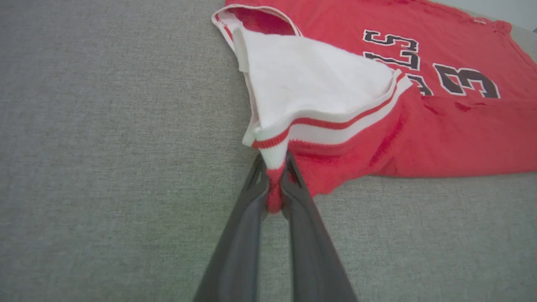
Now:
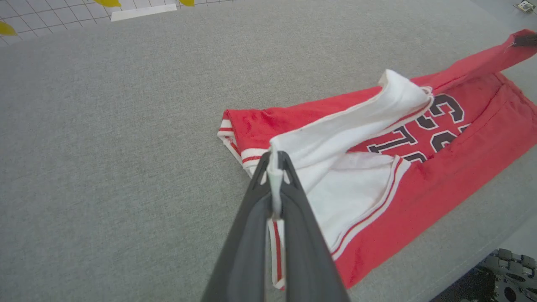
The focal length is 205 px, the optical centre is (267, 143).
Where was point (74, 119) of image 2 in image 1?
[73, 43]
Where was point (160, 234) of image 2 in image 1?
[117, 242]
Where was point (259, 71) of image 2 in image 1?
hidden
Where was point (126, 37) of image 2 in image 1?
out of view
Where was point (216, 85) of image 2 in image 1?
hidden
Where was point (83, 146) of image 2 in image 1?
[68, 81]
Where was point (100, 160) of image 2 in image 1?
[80, 106]
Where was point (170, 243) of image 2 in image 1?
[127, 261]
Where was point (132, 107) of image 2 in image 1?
[148, 51]
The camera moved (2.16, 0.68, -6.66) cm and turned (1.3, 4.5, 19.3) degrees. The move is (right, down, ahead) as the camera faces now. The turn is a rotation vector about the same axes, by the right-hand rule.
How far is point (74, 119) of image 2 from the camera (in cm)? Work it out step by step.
Same point in image 1: (73, 43)
Lens distortion: too large to triangulate
Estimated depth ≈ 20.9 cm
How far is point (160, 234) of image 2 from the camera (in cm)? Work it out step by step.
Same point in image 1: (117, 242)
Lens distortion: small
With the camera's turn undone = (117, 242) rotated by (-1.3, -4.5, -19.3) degrees = (135, 304)
Parallax in y = 304 − 234 = 70 px
Pixels from centre = 304 − 143 = 161 px
Depth = (focal length × move down − pixels from centre × move ahead) / parallax = (205 × 0.68 − 161 × (-6.66)) / 70 = (139.4 − (-1072.26)) / 70 = 1211.66 / 70 = 17.3 cm
